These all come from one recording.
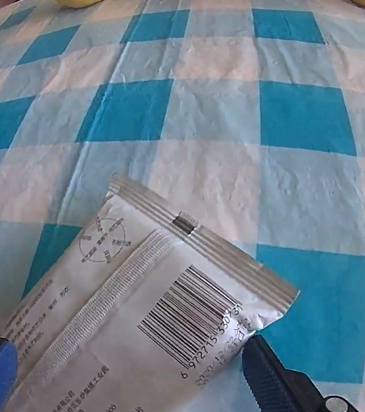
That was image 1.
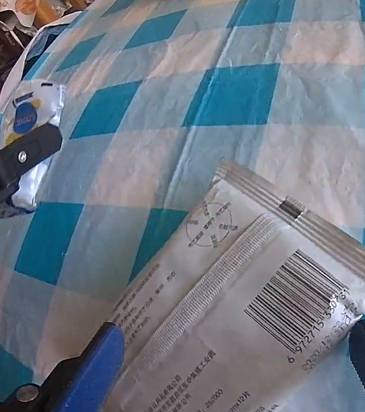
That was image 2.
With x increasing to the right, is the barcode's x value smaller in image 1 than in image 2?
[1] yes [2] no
1
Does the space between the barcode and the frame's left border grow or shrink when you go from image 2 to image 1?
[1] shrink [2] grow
1
